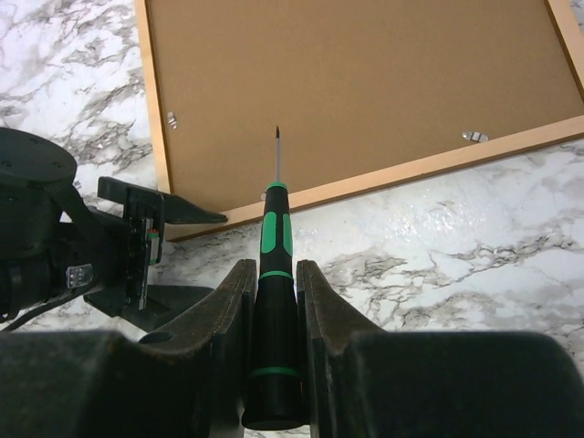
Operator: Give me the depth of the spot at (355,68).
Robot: roughly 37.0cm
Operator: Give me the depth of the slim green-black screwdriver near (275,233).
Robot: roughly 14.0cm
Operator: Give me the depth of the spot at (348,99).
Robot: roughly 36.6cm
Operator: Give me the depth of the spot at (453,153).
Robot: roughly 32.7cm
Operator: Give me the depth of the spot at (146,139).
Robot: roughly 43.7cm
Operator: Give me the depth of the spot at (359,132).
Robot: roughly 35.7cm
